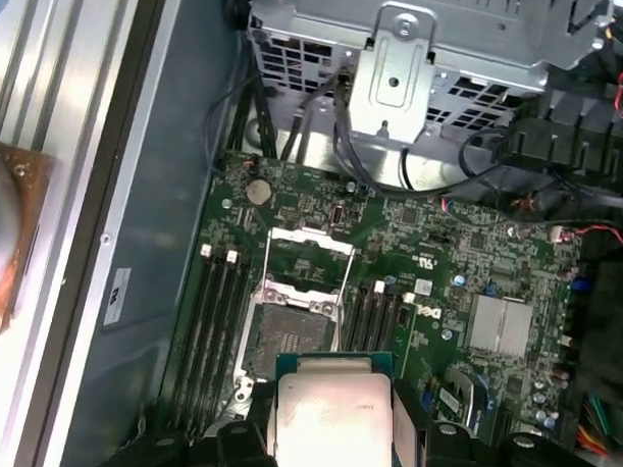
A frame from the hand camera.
the point at x=262, y=62 observed depth: 30.4 centimeters
deeper of the point at x=310, y=160 and the point at x=584, y=69: The point at x=310, y=160
the point at x=268, y=323 z-depth: 31.7 centimeters
the point at x=584, y=69 / the point at x=589, y=425 distance: 24.9 centimeters
depth order the point at x=103, y=280 vs the point at x=573, y=291 - farther: The point at x=573, y=291
